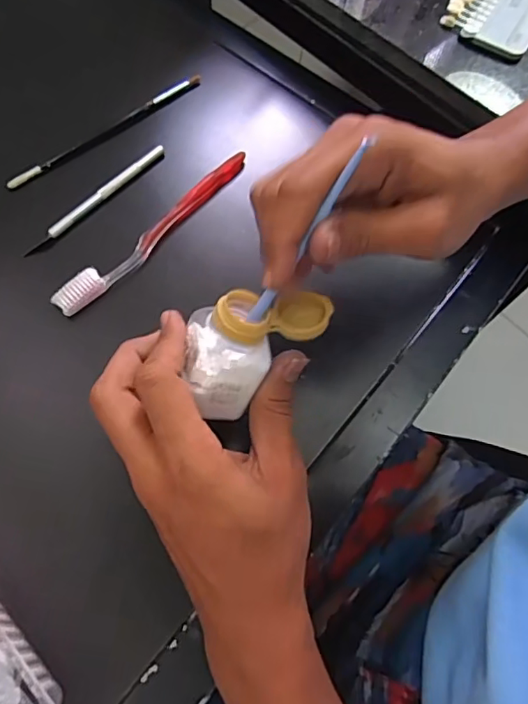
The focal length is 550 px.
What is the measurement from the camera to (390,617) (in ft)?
1.463

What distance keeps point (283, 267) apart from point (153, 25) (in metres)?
0.367

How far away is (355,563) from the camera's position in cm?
48.1

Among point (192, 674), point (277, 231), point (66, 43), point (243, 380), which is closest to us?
point (277, 231)

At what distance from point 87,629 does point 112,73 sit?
0.476 m

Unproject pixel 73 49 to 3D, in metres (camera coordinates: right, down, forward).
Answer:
(-0.180, -0.286, 0.470)

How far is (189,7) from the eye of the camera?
0.504m

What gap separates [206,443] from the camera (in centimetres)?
27.1

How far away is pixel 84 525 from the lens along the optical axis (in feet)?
1.602

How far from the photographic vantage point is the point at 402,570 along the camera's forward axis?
463 millimetres

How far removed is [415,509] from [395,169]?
1.038 ft

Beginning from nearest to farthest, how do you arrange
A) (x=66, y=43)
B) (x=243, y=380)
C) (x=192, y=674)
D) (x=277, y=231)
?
(x=277, y=231) < (x=243, y=380) < (x=192, y=674) < (x=66, y=43)

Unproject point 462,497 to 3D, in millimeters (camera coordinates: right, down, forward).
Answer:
(162, 115, 484)

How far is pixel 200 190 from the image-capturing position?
415 mm

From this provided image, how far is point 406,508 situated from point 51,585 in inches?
11.34

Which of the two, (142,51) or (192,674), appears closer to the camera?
(192,674)

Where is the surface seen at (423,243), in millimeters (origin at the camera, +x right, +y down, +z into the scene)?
(79, -55, 272)

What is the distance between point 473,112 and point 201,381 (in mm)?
290

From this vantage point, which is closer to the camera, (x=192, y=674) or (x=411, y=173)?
(x=411, y=173)

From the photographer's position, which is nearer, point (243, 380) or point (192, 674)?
point (243, 380)

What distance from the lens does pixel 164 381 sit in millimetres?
269

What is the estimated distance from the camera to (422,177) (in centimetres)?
26.0

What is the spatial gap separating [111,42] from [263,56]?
0.145 metres
